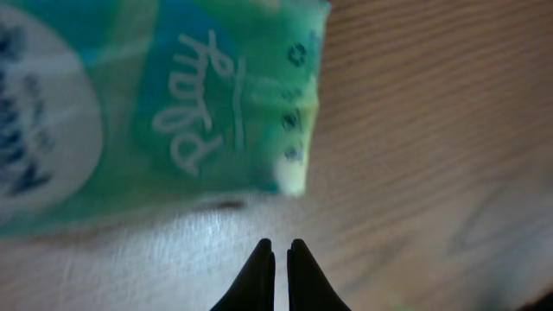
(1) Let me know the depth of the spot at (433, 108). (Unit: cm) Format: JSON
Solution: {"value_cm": 12.9}
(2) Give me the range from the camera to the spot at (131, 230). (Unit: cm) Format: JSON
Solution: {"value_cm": 9.3}
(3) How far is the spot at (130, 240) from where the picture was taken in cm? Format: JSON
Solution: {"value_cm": 9.4}
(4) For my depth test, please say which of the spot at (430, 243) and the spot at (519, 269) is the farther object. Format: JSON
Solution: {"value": "spot at (519, 269)"}
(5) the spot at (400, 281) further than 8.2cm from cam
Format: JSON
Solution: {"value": true}
